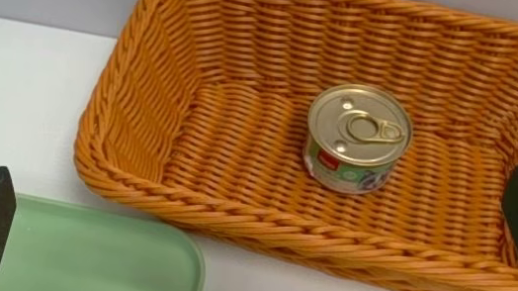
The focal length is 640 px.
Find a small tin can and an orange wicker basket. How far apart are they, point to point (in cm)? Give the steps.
Small tin can: pixel (360, 123), depth ≈ 41.5 cm
Orange wicker basket: pixel (246, 36), depth ≈ 45.3 cm
Offset in the image plane ≈ 9.7 cm
Depth offset = 45.3 - 41.5 = 3.8 cm
Total distance = √(offset in the image plane² + depth offset²) = √(9.7² + 3.8²) = 10.4 cm
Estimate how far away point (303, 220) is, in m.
0.322
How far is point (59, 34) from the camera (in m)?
0.515
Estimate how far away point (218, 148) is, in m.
0.440
